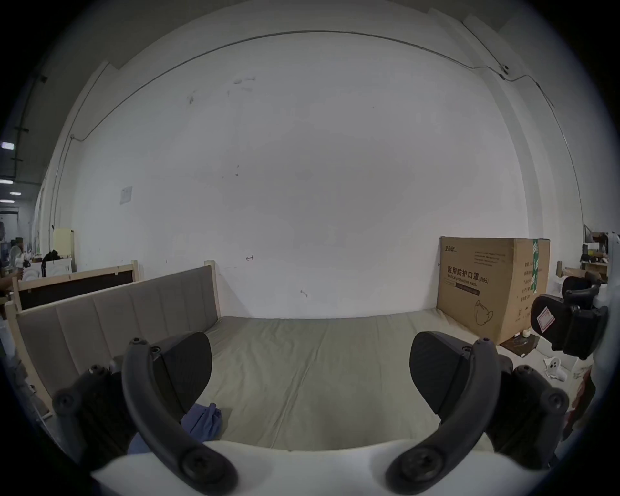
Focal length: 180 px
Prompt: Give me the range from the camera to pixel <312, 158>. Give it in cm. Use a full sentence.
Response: Relative to the camera, pixel <312, 158> sits at a depth of 105.8 centimeters.

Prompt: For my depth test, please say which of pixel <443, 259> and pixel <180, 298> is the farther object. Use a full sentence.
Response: Between pixel <443, 259> and pixel <180, 298>, the more distant from the lens is pixel <443, 259>.

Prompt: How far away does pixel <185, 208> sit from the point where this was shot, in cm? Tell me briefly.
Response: The camera's distance to pixel <185, 208> comes out to 111.1 centimeters.

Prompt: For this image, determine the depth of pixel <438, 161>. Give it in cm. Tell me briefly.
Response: The camera sees pixel <438, 161> at a depth of 101.3 centimeters.

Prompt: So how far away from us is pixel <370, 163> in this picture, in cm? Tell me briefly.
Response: In camera coordinates, pixel <370, 163> has a depth of 104.4 centimeters.

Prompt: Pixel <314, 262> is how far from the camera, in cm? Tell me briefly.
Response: Looking through the camera, pixel <314, 262> is about 109.3 centimeters away.

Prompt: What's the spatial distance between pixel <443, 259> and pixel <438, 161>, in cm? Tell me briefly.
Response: Between pixel <443, 259> and pixel <438, 161>, the distance is 70.1 centimeters.

